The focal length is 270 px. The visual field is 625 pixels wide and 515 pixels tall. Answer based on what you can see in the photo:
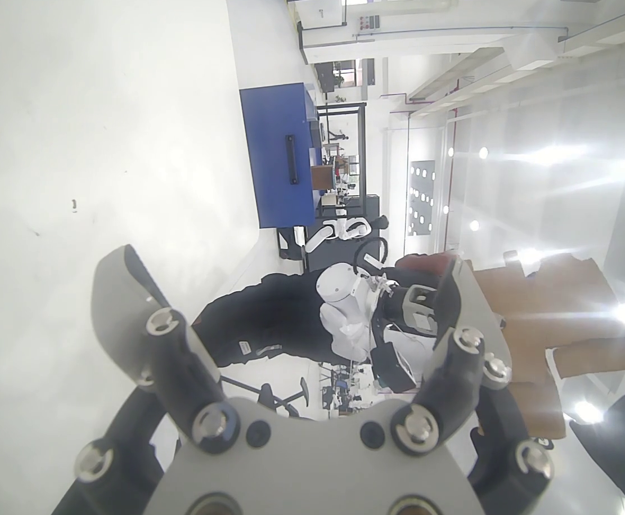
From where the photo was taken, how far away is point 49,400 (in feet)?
0.660

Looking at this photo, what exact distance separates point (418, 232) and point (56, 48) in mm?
7612

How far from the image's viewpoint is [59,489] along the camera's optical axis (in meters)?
0.198

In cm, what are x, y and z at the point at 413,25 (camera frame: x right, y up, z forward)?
(198.3, 457.5, 490.7)

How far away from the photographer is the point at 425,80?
6756 mm

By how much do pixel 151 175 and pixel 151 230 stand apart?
0.230 feet

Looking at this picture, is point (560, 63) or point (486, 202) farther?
point (486, 202)

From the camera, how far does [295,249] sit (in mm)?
3964

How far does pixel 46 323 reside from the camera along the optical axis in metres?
0.204

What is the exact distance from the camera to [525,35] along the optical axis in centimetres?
429.3

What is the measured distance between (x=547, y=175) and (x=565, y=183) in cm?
35.2

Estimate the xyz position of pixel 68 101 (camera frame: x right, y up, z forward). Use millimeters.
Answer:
(-218, 138, 223)

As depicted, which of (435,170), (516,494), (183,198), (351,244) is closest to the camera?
(516,494)

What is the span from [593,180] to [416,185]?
3.600 meters

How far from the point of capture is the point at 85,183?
0.242 metres

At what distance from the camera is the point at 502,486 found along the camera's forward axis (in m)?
0.060

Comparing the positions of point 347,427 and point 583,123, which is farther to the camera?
point 583,123

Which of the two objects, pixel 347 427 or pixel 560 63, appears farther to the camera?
pixel 560 63

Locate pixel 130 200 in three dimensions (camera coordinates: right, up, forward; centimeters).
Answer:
(-20.5, 6.3, 29.8)

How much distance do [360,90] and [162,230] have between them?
323.89 inches

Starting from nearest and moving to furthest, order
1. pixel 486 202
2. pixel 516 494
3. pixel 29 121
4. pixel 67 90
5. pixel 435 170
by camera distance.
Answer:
pixel 516 494
pixel 29 121
pixel 67 90
pixel 486 202
pixel 435 170

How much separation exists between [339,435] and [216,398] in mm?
33

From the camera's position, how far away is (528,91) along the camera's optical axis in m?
4.777
